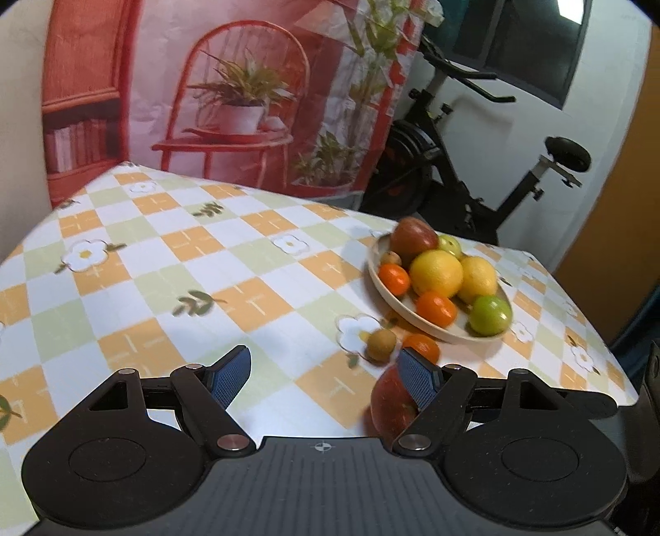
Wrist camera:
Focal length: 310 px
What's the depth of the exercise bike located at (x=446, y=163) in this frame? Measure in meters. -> Approximately 1.196 m.
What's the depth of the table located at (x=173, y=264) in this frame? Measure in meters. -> Approximately 0.285 m.
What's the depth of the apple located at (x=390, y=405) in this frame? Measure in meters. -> Approximately 0.182 m.
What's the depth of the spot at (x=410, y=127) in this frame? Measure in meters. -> Approximately 1.228 m.
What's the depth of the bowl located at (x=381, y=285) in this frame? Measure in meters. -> Approximately 0.302 m.
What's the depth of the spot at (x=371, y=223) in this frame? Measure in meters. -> Approximately 0.478 m.
